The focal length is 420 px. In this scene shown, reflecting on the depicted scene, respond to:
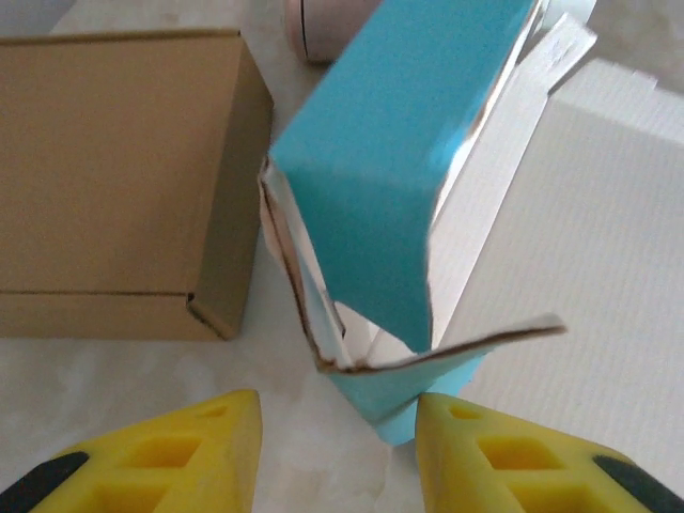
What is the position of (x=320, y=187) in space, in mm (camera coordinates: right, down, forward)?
(-2, -11, 62)

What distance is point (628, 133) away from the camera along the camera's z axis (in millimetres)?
238

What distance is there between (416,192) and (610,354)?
17.9 cm

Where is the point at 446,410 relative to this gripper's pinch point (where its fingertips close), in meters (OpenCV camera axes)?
(0.020, -0.005, -0.014)

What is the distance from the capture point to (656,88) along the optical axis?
0.824 ft

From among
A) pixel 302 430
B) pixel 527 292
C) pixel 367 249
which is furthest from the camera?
pixel 527 292

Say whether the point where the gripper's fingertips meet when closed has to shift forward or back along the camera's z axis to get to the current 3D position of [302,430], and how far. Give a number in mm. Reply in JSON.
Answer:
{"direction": "forward", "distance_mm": 85}

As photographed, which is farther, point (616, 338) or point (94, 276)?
point (616, 338)

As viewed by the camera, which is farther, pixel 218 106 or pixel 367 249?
pixel 218 106

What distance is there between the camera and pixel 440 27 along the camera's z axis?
69 millimetres

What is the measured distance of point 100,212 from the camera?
0.561 feet

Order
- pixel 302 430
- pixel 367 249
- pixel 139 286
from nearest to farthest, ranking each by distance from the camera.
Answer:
pixel 367 249, pixel 139 286, pixel 302 430

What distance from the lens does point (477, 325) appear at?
194 mm

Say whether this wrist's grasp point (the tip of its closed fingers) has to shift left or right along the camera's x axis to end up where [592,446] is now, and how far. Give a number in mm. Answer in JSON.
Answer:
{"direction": "right", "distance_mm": 41}

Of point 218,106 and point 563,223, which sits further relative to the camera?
point 563,223

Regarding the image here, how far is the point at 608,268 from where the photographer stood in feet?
0.66

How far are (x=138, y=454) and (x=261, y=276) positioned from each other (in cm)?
14.4

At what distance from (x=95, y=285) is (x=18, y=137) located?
0.09 m

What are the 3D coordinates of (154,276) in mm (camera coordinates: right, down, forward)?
(-67, 6, 157)

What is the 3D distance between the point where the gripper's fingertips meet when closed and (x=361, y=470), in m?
0.09

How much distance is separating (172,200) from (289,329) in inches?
3.04

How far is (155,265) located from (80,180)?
5.9 centimetres

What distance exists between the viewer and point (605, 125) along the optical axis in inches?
9.48

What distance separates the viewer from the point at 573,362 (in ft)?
0.60

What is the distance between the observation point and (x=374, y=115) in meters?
0.06

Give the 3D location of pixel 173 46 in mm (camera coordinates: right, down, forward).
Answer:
(-83, -109, 213)

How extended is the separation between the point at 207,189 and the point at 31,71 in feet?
0.42
